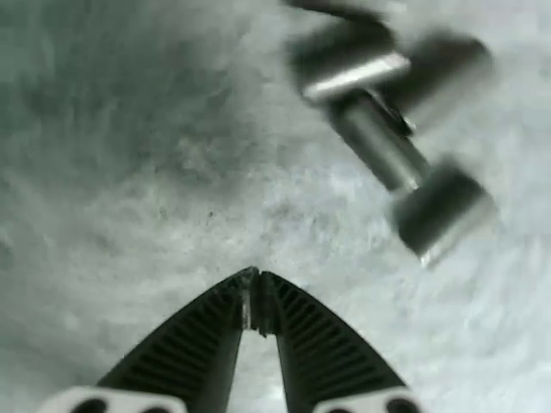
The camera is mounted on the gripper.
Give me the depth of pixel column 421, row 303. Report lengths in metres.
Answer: About 0.166 m.
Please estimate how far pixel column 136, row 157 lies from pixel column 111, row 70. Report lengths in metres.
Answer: About 0.033 m.
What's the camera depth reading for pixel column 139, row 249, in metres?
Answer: About 0.160 m.
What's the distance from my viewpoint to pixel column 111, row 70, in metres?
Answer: About 0.146 m.
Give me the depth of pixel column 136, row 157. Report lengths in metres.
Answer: About 0.152 m.
